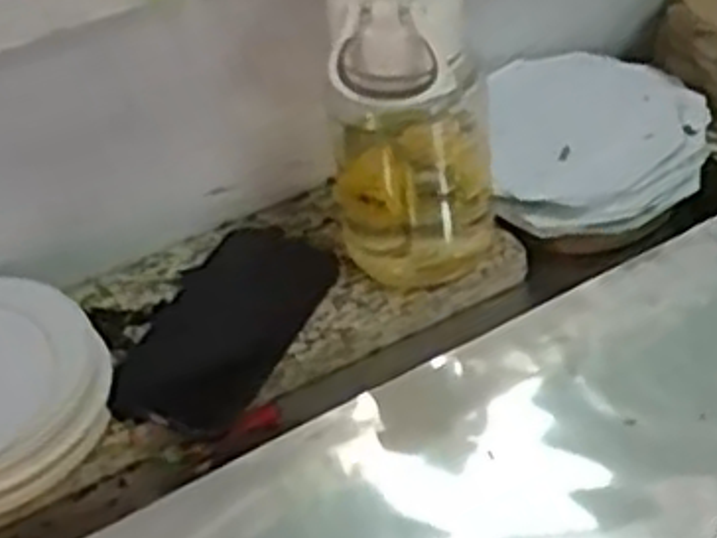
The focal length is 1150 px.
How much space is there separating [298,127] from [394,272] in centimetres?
11.2

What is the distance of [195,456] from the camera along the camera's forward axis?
2.112 feet

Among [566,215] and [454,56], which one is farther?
[566,215]

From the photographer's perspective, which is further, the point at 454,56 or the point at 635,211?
the point at 635,211

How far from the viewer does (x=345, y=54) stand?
59.5 centimetres

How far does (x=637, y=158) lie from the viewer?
0.71 meters

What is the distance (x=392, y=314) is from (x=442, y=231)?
0.187 ft

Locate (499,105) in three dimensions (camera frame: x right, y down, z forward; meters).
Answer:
(0.094, -0.106, 0.762)

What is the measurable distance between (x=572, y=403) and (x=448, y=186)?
0.14 m

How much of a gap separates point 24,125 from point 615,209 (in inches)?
13.31

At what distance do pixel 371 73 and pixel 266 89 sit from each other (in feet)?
0.41

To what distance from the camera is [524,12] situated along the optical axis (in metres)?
0.76

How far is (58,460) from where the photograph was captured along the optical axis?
60.6 centimetres

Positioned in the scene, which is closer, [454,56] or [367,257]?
[454,56]

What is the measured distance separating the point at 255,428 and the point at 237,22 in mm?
225

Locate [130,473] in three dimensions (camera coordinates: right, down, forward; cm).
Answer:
(-12.1, 11.3, 64.1)

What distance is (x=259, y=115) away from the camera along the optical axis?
0.73 meters

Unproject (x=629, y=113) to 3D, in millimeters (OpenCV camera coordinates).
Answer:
(177, -101, 746)

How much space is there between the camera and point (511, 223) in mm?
715

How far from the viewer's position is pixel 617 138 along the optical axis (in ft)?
2.38

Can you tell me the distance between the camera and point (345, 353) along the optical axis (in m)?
0.68
